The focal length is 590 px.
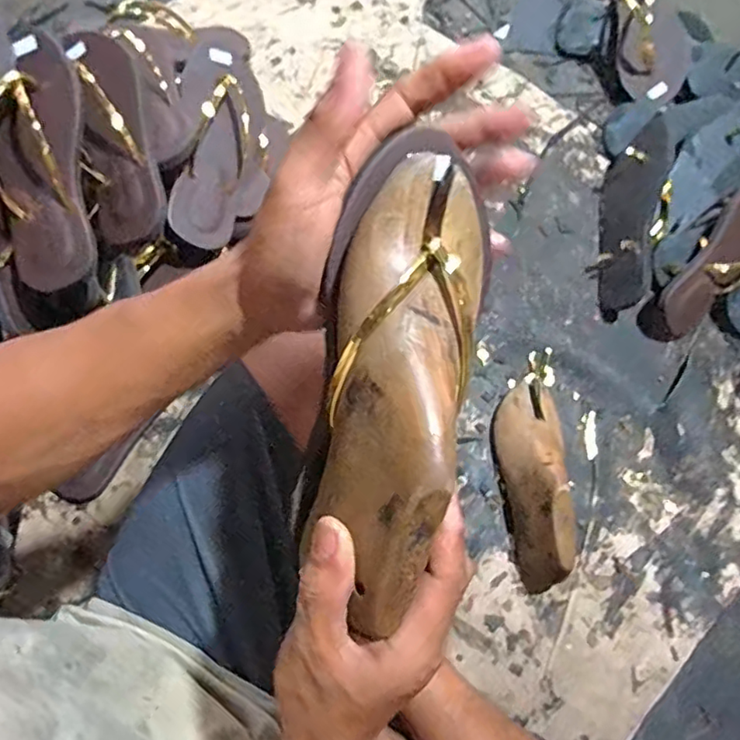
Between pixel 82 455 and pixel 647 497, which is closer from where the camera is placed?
pixel 82 455

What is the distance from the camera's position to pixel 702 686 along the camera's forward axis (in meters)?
0.61

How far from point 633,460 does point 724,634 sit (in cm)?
20.9

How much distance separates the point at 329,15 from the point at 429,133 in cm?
74.6

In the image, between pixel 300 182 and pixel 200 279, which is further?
pixel 200 279

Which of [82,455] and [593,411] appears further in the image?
[593,411]

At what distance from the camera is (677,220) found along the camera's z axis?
2.529 feet

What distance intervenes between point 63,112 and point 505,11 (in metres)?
0.67

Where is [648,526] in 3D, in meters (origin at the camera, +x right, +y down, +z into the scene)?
(0.325, 0.184, 0.675)

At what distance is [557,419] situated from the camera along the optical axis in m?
0.69

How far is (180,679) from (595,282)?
2.129 ft

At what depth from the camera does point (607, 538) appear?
0.67 metres

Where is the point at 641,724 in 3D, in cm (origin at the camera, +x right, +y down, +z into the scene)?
(28.5, 37.2, 59.6)

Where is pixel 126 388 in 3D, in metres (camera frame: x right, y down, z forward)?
(-0.130, 0.011, 0.319)

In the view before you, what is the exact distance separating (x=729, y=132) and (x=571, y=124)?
20.0 cm

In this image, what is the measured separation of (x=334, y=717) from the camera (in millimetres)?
274

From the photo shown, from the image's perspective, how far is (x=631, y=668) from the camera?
0.62 metres

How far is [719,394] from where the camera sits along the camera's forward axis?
0.72 metres

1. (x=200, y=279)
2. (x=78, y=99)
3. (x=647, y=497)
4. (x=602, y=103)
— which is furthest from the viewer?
(x=602, y=103)

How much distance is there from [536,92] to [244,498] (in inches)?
28.27

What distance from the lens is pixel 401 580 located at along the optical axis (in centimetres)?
26.7

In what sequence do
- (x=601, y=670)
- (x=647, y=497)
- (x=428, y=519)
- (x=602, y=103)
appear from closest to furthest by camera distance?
(x=428, y=519)
(x=601, y=670)
(x=647, y=497)
(x=602, y=103)

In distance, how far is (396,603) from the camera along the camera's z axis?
27.0cm
